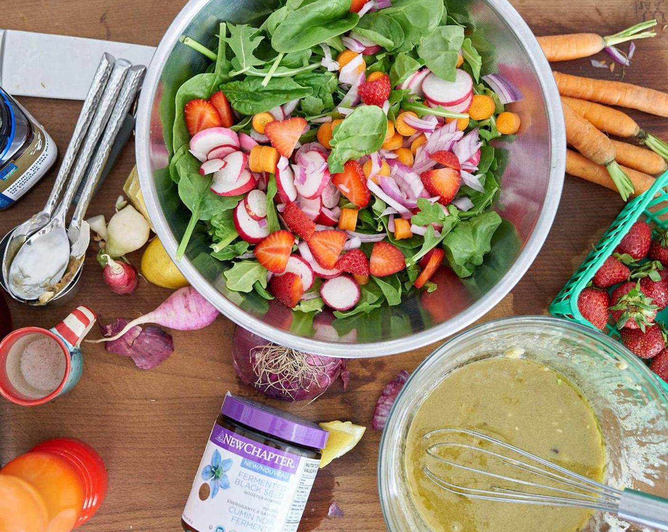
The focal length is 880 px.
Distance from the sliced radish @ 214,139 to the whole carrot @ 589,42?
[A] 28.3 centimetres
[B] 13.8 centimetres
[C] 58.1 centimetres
A
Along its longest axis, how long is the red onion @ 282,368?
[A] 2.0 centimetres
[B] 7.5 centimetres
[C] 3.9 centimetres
B
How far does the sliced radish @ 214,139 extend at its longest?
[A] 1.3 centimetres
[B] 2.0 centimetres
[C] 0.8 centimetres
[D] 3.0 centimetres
D
